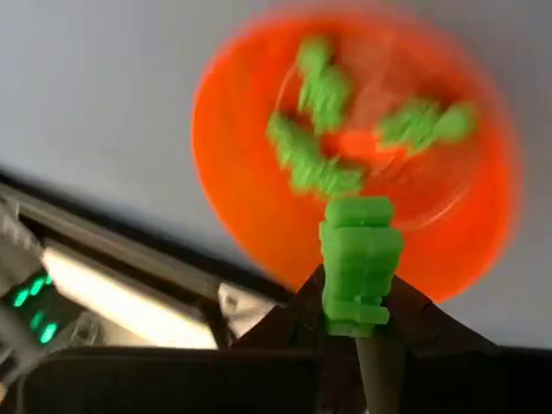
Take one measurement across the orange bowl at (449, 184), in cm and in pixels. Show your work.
Real size ≈ 12.7 cm
Edges: (192, 135), (514, 166)
Size in pixels = √((514 - 192)² + (166 - 135)²) = 323 px
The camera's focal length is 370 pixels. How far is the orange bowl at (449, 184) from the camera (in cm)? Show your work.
Depth = focal length × real size / size in pixels = 370 × 12.7 / 323 = 14.5 cm
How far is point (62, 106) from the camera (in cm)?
25.7
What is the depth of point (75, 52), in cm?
22.0
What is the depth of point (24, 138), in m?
0.308
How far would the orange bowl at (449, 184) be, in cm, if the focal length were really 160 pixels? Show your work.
Depth = focal length × real size / size in pixels = 160 × 12.7 / 323 = 6.3 cm
